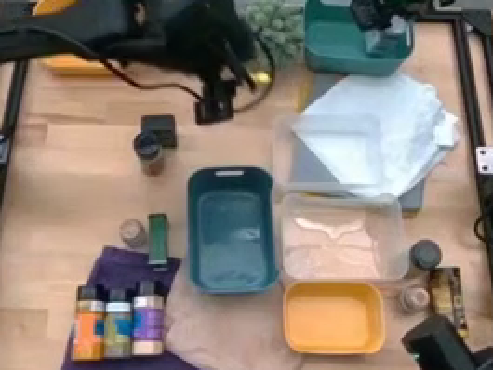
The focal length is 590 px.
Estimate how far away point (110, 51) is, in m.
0.648
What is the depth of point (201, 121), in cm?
77.9
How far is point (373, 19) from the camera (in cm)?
98.8
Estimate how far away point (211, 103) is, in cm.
77.0
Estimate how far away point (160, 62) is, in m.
0.712
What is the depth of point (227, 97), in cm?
76.9
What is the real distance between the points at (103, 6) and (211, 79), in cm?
19.4
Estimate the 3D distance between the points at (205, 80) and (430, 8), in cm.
47.5
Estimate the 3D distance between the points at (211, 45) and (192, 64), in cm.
3.3
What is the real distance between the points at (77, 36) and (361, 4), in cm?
53.2
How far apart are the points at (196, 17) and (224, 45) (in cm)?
9.2
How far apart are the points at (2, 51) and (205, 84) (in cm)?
25.9
